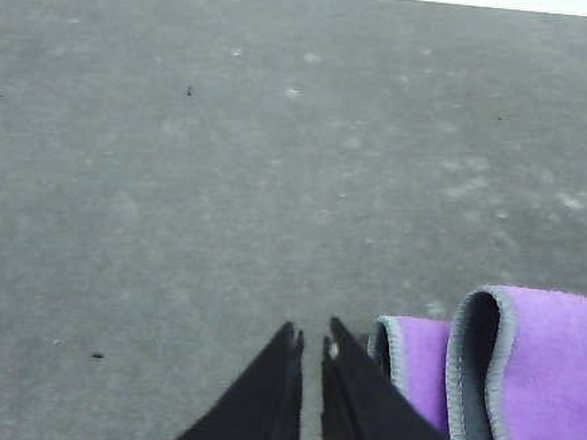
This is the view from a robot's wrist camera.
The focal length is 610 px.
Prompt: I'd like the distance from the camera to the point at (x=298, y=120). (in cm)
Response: 43.8 centimeters.

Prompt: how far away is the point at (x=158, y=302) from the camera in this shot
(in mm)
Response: 283 millimeters.

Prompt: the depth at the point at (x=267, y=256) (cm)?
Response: 31.5 centimeters.

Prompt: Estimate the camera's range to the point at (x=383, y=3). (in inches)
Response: 26.7 inches.

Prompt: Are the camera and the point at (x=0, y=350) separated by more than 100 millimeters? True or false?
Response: True.

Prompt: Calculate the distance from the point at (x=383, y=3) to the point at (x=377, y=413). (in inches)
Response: 25.8 inches.

